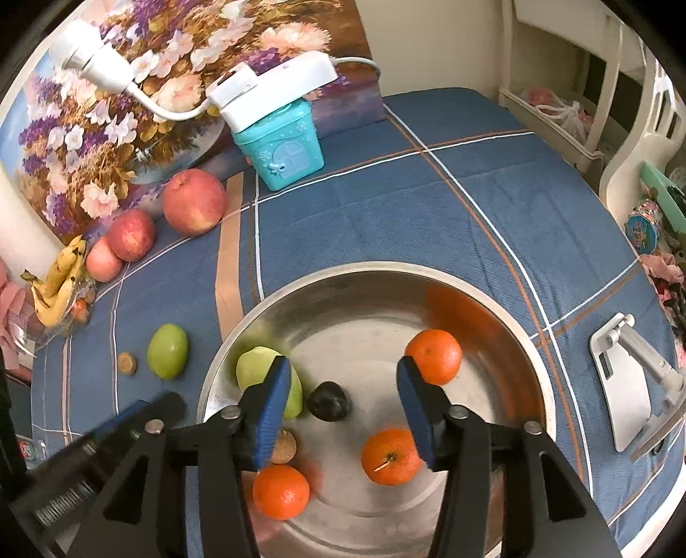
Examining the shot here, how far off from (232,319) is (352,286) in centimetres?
10.4

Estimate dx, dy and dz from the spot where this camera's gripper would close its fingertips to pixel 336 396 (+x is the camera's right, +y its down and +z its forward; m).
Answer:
(-0.004, 0.024, 0.021)

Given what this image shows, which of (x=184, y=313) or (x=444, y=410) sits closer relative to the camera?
(x=444, y=410)

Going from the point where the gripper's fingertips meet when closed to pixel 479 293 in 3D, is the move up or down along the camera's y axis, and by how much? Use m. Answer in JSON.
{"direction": "up", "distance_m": 0.038}

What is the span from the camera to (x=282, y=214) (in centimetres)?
24.1

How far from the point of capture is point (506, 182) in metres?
0.207

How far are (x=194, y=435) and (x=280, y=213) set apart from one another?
215mm

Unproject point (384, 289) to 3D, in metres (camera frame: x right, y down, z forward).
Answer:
(0.028, -0.004, 0.170)

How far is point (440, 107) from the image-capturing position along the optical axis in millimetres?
285

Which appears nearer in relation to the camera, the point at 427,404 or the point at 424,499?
the point at 427,404

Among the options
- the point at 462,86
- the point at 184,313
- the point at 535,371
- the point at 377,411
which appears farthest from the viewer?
the point at 462,86

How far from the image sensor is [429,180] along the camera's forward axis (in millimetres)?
224

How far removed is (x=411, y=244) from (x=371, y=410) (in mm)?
123

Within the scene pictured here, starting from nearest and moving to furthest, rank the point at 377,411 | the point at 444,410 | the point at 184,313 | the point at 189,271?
the point at 444,410 → the point at 377,411 → the point at 184,313 → the point at 189,271

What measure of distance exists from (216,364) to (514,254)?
0.236m

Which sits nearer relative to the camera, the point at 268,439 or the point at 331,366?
the point at 268,439

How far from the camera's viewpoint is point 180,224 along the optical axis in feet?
0.774

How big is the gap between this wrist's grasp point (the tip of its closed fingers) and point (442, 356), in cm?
5.5

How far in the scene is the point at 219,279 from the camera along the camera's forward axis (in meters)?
0.220

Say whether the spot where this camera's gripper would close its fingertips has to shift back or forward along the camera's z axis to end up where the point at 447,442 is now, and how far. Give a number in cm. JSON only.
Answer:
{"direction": "back", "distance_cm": 6.4}

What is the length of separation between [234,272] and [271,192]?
104 millimetres

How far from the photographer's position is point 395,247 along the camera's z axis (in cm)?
19.6

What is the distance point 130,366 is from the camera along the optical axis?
20.5 centimetres

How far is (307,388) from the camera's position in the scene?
0.174 meters

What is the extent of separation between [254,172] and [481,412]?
1.127 ft

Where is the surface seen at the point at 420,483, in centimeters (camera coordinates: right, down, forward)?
(5.0, 12.0, 13.2)

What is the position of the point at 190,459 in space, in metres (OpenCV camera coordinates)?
(-0.048, 0.052, 0.061)
